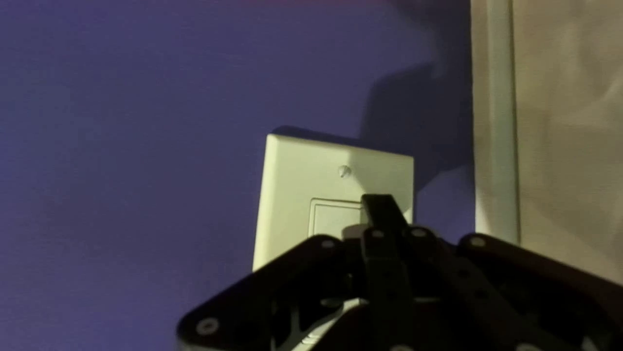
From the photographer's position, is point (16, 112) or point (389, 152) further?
point (389, 152)

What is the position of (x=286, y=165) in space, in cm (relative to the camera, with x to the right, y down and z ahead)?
(-1.3, -0.6, 16.9)

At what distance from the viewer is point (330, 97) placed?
18.2 cm

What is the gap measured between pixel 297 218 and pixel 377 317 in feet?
0.30

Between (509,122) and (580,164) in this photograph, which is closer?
(580,164)

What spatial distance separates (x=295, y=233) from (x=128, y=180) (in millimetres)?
76

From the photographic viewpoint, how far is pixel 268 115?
6.79 inches

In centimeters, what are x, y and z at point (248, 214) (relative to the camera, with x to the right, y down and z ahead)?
(-3.0, 1.7, 16.6)

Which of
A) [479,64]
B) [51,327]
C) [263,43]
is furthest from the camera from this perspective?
[479,64]

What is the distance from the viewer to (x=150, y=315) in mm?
152

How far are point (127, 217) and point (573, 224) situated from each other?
19.5 centimetres

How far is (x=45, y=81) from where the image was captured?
0.15m

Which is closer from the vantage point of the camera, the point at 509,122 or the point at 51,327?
the point at 51,327

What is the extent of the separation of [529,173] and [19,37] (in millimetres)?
242

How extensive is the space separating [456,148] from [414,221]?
0.161ft

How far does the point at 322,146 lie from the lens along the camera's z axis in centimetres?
17.6

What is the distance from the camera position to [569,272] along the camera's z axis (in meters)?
0.10

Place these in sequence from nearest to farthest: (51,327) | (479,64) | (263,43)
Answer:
(51,327) → (263,43) → (479,64)

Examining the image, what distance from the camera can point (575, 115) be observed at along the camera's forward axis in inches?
6.37

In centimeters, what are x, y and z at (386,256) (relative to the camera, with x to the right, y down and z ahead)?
(2.2, 2.4, 10.7)

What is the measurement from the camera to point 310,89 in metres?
0.18

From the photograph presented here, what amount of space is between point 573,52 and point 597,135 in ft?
0.14

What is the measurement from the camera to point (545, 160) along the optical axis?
0.17 meters
